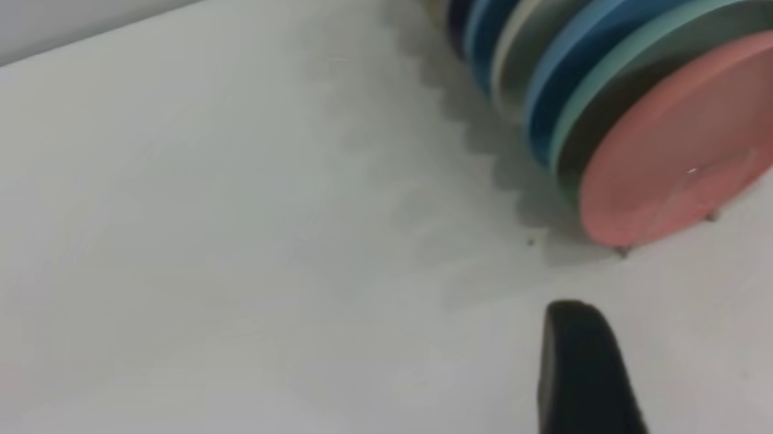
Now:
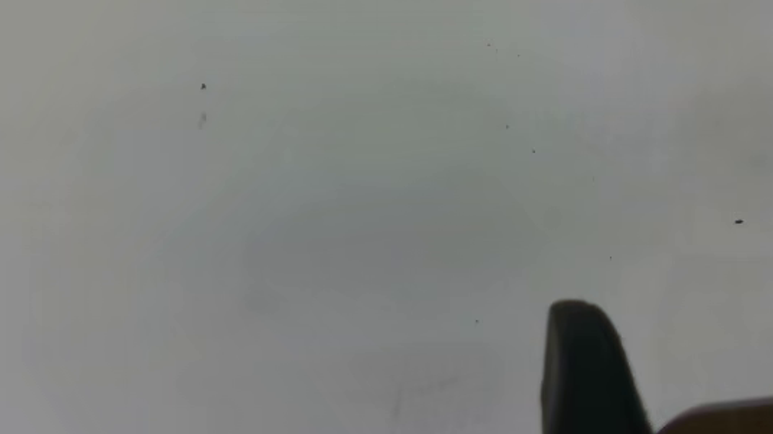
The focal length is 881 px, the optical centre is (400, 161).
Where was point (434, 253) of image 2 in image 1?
out of view
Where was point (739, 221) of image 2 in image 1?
out of view
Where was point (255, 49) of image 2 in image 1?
out of view
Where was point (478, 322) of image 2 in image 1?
out of view
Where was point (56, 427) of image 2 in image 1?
out of view
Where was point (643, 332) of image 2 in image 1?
out of view
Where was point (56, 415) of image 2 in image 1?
out of view
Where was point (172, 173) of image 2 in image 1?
out of view
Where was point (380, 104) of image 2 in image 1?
out of view
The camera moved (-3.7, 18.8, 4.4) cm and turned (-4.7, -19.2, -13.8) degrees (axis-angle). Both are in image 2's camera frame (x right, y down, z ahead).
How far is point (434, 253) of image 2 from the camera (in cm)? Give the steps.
In image 1: out of view, so can't triangulate
Depth ≈ 37.0 cm
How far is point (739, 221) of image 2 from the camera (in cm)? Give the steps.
In image 1: out of view, so can't triangulate
Depth ≈ 37.6 cm
